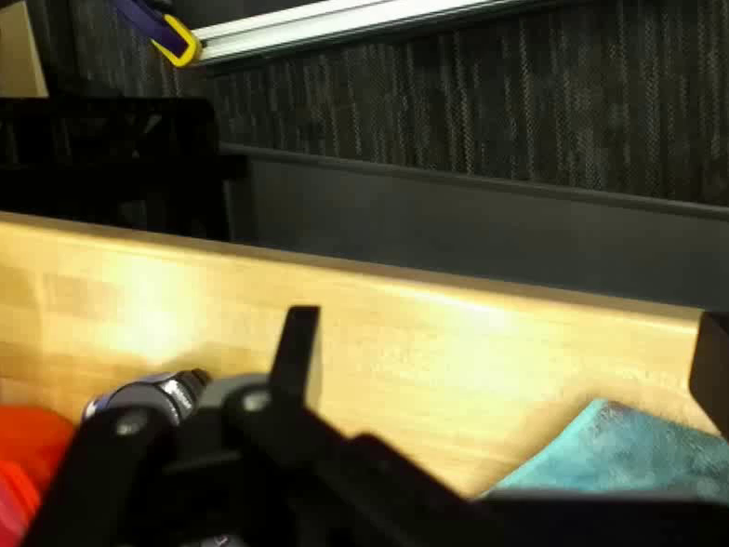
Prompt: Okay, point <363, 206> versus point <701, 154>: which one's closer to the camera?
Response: Point <701, 154>

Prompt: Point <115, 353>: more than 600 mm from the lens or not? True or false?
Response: False

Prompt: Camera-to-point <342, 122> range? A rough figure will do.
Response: 1388 mm

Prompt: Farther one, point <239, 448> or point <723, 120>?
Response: Point <723, 120>

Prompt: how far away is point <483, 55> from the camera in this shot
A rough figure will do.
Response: 1266 mm

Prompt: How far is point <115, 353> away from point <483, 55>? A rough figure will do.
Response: 1017 mm

